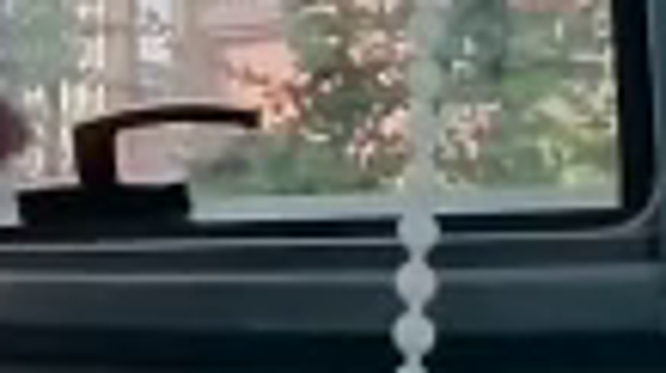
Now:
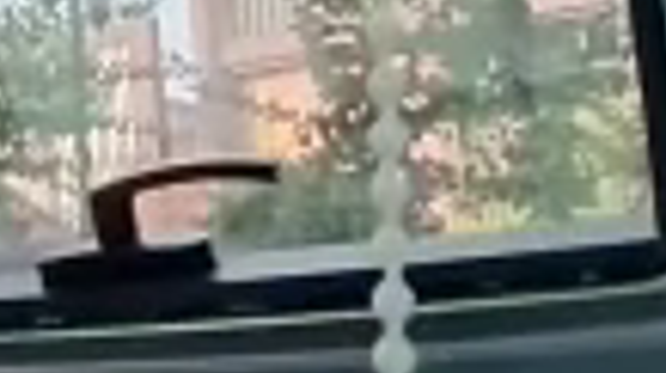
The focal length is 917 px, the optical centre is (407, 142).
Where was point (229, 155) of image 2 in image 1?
[209, 102]
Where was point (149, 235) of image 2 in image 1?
[128, 173]
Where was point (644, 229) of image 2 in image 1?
[606, 193]
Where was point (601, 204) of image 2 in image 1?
[564, 183]
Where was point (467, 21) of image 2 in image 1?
[447, 1]
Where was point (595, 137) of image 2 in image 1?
[563, 126]
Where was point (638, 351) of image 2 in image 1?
[595, 287]
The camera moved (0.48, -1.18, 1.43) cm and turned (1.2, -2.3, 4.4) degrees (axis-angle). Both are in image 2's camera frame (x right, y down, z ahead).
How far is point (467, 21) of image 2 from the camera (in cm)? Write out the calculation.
In image 1: (447, 1)
Lens distortion: small
With the camera's turn undone = (447, 1) rotated by (-1.2, 2.3, -4.4) degrees = (474, 16)
Shift in x = 474 - 467 = 7 px, too small to triangulate
Depth by eye ≈ 46.2 cm
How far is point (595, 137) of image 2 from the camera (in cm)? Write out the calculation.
In image 1: (563, 126)
Lens distortion: small
With the camera's turn undone = (563, 126) rotated by (-1.2, 2.3, -4.4) degrees = (600, 132)
Shift in x = 600 - 595 = 5 px, too small to triangulate
Depth by eye ≈ 45.4 cm
